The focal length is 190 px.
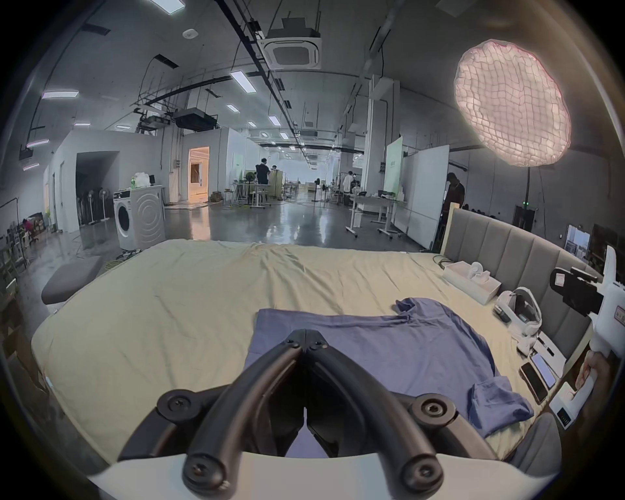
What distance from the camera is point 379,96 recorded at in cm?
357.9

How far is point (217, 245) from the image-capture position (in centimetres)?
98.8

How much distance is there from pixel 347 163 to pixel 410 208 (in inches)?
156.65

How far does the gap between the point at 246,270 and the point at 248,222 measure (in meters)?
3.270

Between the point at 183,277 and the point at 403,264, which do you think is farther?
the point at 403,264

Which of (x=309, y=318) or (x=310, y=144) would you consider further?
(x=310, y=144)

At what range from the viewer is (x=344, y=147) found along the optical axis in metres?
6.479

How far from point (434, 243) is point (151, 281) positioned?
329.6cm

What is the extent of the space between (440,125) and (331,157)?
15.653 ft

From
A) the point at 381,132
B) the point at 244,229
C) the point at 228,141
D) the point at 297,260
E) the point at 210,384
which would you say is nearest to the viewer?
the point at 210,384

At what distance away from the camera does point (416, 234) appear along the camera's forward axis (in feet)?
10.335

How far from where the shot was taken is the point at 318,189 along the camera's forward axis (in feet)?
21.240

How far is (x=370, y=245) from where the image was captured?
9.275 feet

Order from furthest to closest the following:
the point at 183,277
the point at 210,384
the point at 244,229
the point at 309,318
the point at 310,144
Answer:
1. the point at 310,144
2. the point at 244,229
3. the point at 183,277
4. the point at 309,318
5. the point at 210,384

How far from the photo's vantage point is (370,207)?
18.927 feet

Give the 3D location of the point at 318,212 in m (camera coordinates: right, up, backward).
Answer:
(0.175, 1.090, -5.204)

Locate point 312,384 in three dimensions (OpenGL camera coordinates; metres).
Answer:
(0.000, -0.069, -0.080)

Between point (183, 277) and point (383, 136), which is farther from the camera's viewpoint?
point (383, 136)

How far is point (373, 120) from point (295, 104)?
10.769 ft

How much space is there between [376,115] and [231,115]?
5476 mm

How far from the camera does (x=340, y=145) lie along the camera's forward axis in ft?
21.595

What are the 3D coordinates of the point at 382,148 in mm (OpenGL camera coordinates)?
(2278, 3339, -5194)

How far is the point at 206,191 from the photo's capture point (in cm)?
648.6
